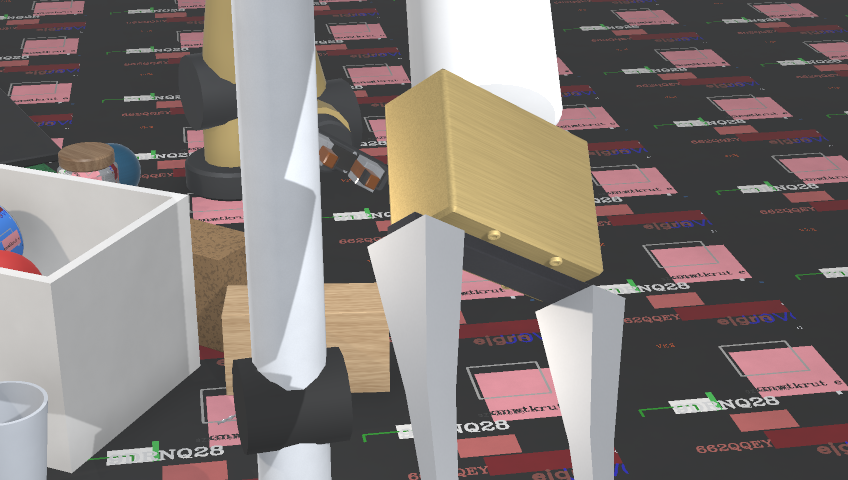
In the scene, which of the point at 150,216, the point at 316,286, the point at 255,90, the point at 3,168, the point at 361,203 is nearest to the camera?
the point at 255,90

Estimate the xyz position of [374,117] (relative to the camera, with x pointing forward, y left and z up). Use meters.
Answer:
(2.049, 0.067, 0.166)

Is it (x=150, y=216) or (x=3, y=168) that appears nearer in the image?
(x=150, y=216)

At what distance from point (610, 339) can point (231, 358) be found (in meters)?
0.790

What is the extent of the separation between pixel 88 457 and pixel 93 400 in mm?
48

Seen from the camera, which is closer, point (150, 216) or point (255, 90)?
point (255, 90)

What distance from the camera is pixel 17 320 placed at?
1188 millimetres

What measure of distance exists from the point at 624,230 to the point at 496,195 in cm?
114.8

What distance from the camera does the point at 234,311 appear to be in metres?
1.317

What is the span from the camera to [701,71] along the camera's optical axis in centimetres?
223.7

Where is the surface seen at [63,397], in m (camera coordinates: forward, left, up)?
(1.199, 0.286, -0.125)

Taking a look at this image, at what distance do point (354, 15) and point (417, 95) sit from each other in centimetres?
200.1

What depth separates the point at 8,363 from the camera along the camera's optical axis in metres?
1.209

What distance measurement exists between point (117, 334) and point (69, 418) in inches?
3.32

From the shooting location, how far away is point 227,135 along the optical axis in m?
1.759

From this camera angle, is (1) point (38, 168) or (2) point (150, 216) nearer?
(2) point (150, 216)

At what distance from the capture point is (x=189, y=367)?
4.517 feet

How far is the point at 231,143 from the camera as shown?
1763 millimetres

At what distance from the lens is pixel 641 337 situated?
1444mm

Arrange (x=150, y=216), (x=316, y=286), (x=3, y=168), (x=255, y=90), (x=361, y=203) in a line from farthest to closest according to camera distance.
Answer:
(x=361, y=203), (x=3, y=168), (x=150, y=216), (x=316, y=286), (x=255, y=90)

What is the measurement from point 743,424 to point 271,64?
1.983 ft

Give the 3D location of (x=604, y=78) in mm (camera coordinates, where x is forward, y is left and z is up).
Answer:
(2207, -264, 236)

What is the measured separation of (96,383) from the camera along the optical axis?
1.240 m
